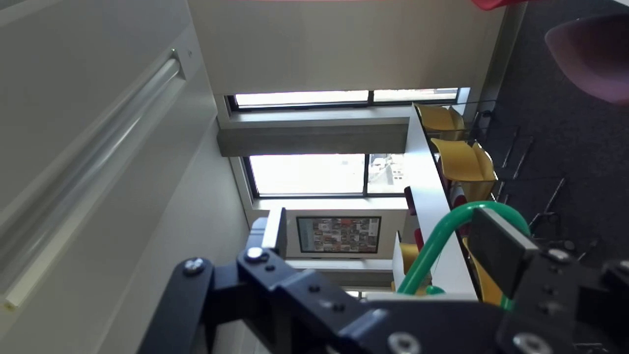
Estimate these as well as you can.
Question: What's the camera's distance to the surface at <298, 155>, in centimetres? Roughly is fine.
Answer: 398 centimetres.

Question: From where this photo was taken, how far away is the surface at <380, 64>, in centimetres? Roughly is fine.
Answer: 331 centimetres.

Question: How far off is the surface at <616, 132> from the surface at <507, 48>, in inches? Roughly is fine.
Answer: 57 inches.

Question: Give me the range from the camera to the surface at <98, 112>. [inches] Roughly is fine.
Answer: 52 inches.

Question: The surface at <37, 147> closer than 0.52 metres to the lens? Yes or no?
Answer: No.

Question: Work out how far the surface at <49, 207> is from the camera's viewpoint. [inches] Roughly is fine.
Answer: 44 inches.

